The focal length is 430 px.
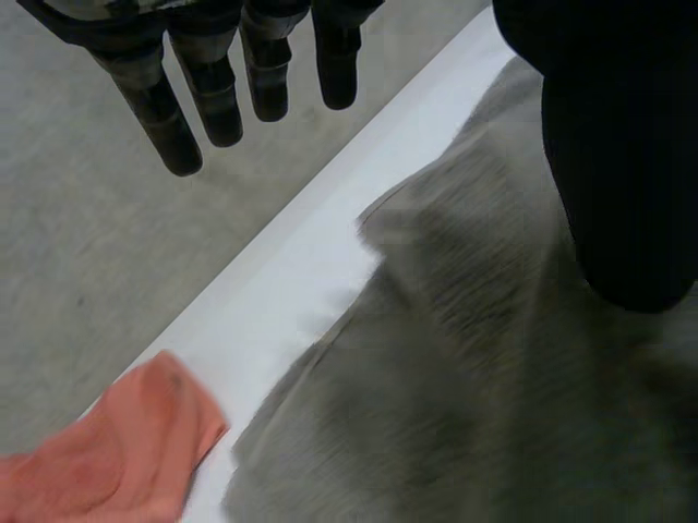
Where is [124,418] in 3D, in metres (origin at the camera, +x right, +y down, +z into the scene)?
(-0.143, 0.098, 0.270)

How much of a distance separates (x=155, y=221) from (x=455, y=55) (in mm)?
509

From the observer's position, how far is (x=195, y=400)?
283 mm

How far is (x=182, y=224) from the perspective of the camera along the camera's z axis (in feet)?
1.941

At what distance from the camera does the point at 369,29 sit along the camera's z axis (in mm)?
719

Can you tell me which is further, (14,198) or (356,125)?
(356,125)

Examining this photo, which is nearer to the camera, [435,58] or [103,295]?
[103,295]

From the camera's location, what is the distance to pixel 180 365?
0.362m

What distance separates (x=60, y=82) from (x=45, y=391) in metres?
0.380

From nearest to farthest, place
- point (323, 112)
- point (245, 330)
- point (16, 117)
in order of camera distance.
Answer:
1. point (245, 330)
2. point (16, 117)
3. point (323, 112)

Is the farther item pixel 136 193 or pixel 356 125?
pixel 356 125

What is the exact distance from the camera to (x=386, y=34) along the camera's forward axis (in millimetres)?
736

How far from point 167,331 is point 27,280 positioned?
0.170 m

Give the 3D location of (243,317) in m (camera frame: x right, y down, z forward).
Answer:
(-0.094, 0.046, 0.379)

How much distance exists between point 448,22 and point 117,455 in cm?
85.3

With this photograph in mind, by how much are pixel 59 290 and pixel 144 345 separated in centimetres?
12.4

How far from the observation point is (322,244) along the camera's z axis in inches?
15.17

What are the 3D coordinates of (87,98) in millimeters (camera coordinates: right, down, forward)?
(-328, -209, 530)

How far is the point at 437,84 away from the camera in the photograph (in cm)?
57.5

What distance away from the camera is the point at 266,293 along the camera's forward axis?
15.23 inches

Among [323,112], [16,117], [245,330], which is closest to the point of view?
[245,330]

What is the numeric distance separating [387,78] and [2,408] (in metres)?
0.726

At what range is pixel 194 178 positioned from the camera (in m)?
0.597
